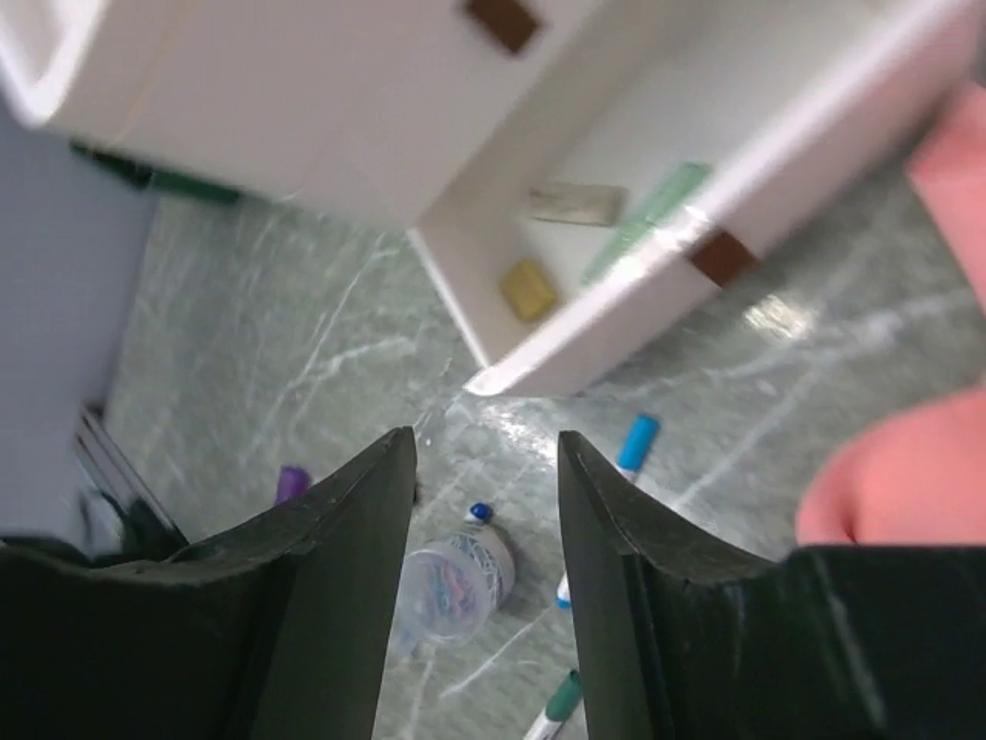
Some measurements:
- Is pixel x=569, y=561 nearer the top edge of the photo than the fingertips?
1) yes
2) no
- 2
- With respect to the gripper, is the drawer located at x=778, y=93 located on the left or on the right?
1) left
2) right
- 2
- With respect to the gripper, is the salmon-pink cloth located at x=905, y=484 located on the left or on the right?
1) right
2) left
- 1
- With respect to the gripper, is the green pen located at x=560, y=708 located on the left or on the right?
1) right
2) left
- 1
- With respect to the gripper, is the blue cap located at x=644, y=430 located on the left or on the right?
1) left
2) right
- 2
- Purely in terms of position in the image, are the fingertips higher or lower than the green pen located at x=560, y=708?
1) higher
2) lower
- 1
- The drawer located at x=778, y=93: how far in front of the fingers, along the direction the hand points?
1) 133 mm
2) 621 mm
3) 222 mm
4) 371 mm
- 3
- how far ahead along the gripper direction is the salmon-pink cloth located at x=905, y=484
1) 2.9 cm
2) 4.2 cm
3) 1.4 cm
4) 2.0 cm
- 2
